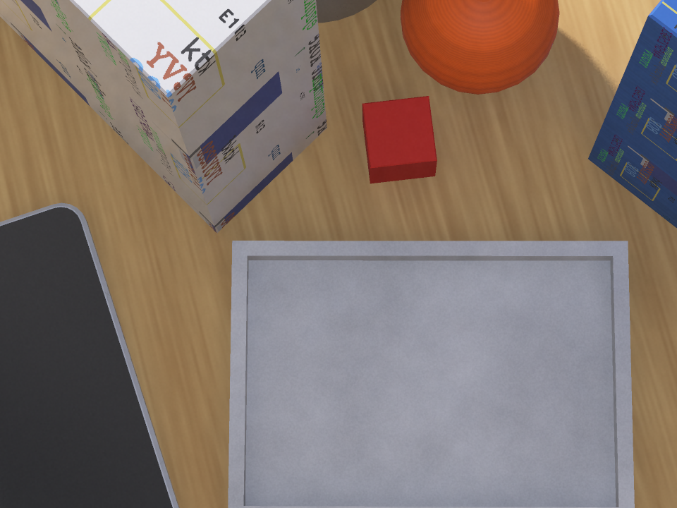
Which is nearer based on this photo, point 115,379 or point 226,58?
point 226,58

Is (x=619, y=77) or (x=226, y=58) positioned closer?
(x=226, y=58)

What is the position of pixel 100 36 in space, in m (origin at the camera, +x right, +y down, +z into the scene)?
(-0.072, -0.066, 0.606)

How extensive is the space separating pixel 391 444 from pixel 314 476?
1.24 inches

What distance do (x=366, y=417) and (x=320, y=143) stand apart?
0.359ft

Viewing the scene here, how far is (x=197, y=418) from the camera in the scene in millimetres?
763

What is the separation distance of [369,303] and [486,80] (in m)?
0.096

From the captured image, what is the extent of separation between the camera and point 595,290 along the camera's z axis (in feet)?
2.518

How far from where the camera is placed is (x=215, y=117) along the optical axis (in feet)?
2.127

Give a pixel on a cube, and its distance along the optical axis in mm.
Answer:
(399, 140), 758 mm

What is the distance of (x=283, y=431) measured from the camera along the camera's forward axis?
0.759 m

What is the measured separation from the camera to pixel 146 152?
75.5cm

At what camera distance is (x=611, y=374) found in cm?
76.1

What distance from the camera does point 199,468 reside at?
75.9 cm

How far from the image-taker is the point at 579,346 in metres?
0.763

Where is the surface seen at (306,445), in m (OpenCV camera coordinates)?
(-0.012, 0.072, 0.757)

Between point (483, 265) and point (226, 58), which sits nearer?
point (226, 58)

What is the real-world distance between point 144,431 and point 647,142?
0.708 ft
